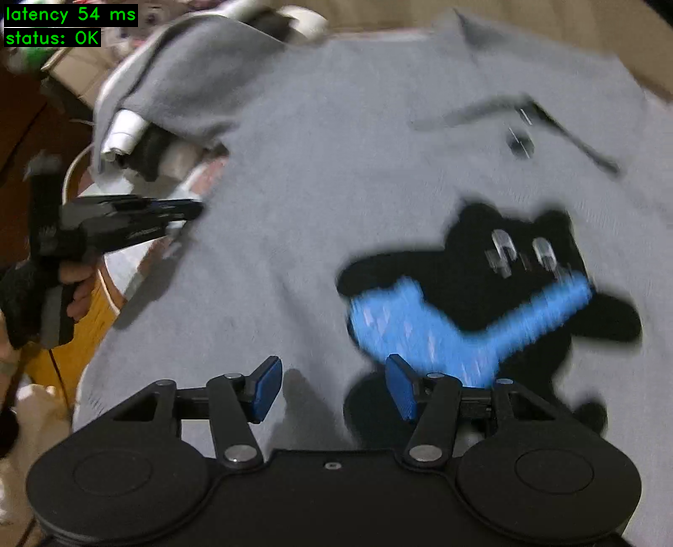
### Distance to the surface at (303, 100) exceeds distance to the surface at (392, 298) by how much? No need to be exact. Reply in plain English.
Estimated 140 mm.

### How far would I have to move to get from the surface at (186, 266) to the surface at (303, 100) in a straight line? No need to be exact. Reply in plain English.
About 244 mm.

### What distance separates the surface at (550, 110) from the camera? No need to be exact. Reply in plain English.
199 mm or so.

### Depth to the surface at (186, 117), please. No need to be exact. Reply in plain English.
It's about 340 mm away.

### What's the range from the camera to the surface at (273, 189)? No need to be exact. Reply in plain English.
About 290 mm from the camera.

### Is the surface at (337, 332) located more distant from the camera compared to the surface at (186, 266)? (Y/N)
N.

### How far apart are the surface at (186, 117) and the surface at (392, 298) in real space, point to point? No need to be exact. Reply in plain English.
I get 360 mm.

